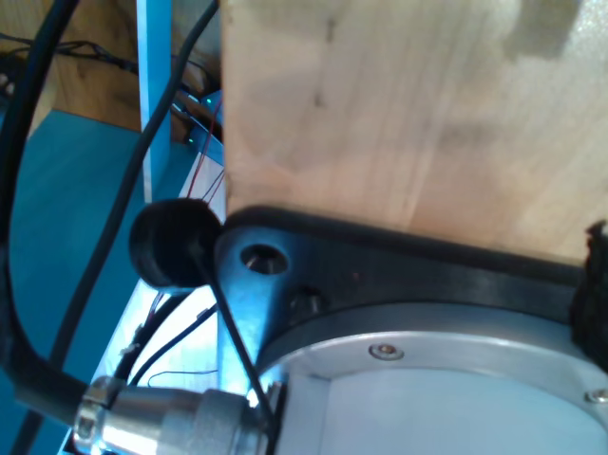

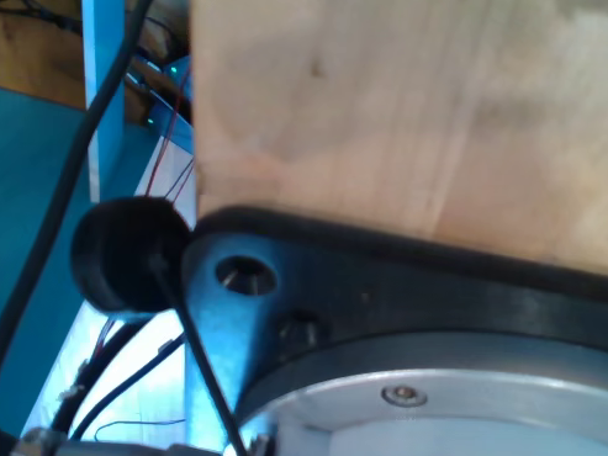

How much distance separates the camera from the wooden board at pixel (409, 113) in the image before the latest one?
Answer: approx. 11.1 centimeters
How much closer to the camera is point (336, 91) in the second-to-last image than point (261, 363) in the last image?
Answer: 5.0 centimeters
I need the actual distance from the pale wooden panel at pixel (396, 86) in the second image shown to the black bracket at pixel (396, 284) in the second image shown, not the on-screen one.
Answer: approx. 4.0 centimeters
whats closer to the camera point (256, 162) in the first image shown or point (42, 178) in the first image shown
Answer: point (256, 162) in the first image shown
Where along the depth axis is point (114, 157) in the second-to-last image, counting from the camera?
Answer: approx. 115.7 centimeters
